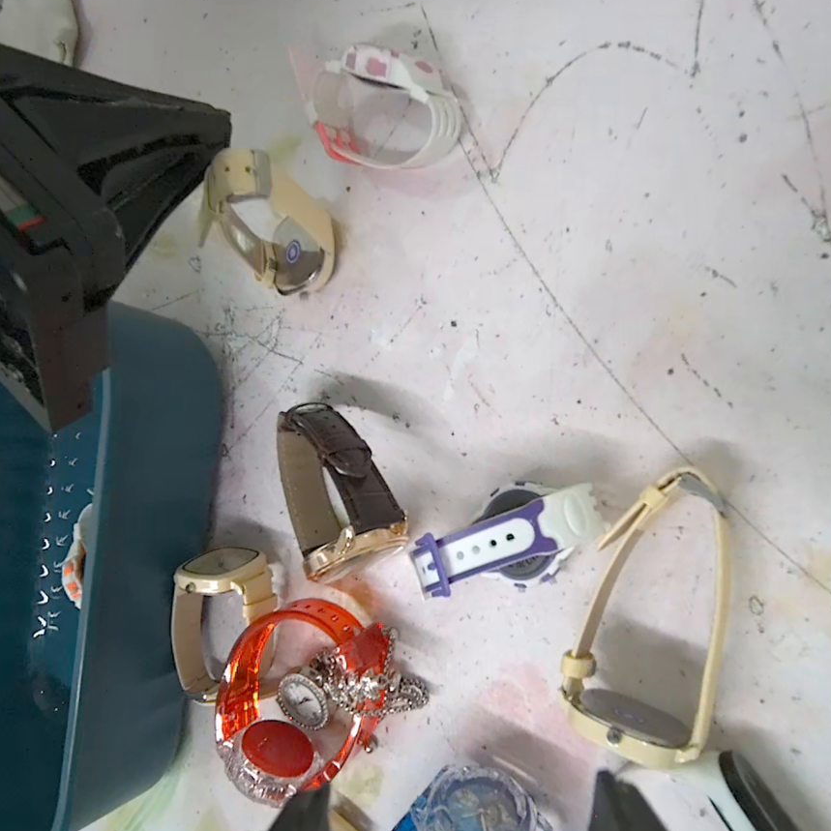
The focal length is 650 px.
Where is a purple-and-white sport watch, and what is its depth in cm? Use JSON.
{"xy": [537, 523], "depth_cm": 19.1}
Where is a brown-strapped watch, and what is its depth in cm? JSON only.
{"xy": [318, 443], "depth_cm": 23.6}
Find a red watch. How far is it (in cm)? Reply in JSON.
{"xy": [266, 749], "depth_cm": 25.8}
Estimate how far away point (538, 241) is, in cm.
22.7
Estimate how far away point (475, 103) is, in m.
0.24
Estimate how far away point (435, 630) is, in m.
0.25
